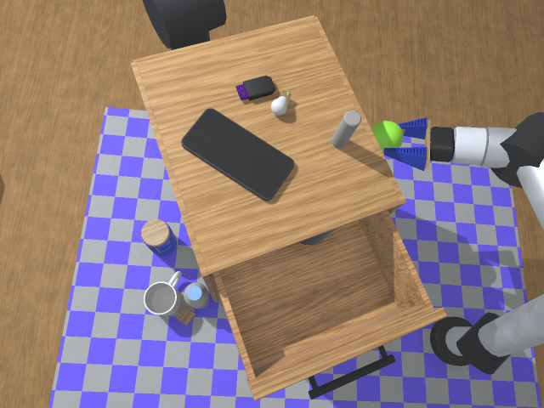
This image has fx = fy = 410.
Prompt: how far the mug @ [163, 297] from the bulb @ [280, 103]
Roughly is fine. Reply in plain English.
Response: A string stretched from the mug @ [163, 297] to the bulb @ [280, 103] would measure 62 centimeters.

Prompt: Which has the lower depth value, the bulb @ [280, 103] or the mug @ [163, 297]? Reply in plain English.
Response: Between the bulb @ [280, 103] and the mug @ [163, 297], the one that comes first in depth is the bulb.

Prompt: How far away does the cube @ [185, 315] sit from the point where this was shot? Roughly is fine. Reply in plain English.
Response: The depth of the cube @ [185, 315] is 94 centimeters.

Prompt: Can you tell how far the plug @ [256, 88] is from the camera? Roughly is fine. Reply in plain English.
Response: The plug @ [256, 88] appears at a camera distance of 56 centimeters.

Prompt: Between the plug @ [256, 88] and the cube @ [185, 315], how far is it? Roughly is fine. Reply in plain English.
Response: The Euclidean distance from the cube @ [185, 315] to the plug @ [256, 88] measures 59 centimeters.

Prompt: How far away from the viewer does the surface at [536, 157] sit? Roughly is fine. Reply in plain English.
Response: The distance from the camera to the surface at [536, 157] is 62 centimeters.

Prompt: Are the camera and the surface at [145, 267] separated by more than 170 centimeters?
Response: No

